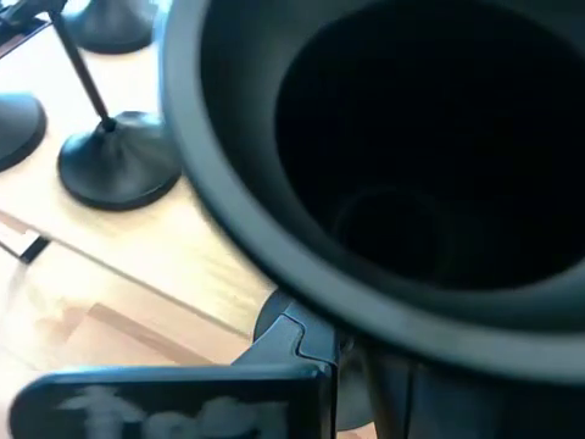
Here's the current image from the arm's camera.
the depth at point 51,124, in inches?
Estimated at 9.7 inches.
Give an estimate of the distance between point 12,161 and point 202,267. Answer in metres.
I get 0.128 metres.
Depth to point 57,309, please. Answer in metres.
Somewhere near 0.337 metres.
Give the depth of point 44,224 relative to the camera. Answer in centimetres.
Around 21.4 centimetres.
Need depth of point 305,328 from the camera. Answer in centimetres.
6.9 centimetres or so.
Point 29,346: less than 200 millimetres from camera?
no
